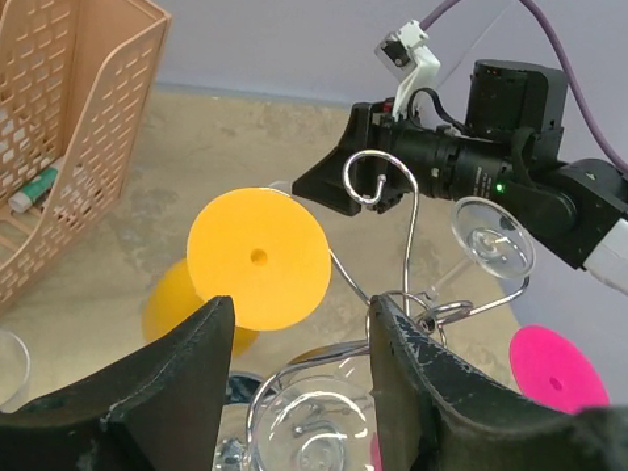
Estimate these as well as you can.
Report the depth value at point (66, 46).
46.5 centimeters
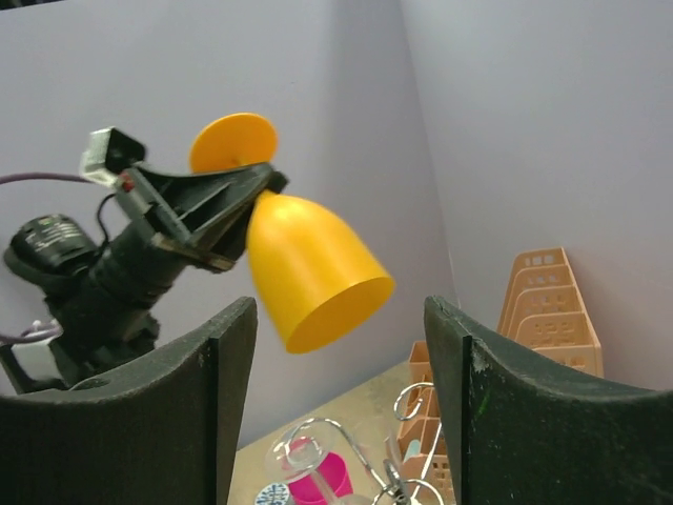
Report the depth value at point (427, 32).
87.3 centimeters
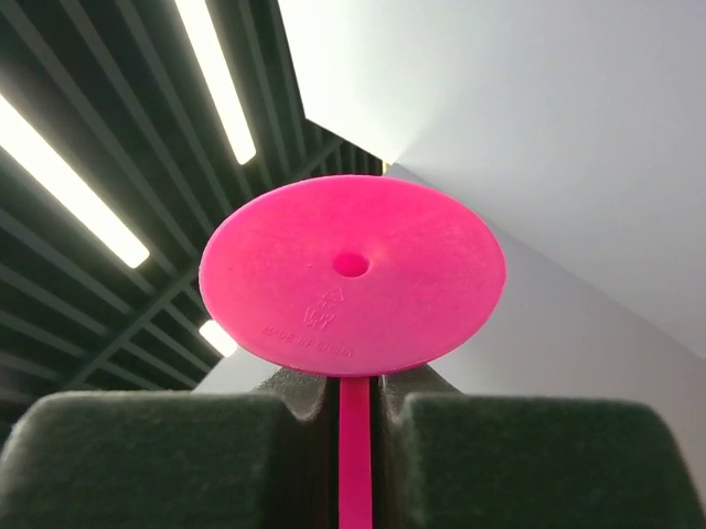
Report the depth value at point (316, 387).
8.2 centimeters
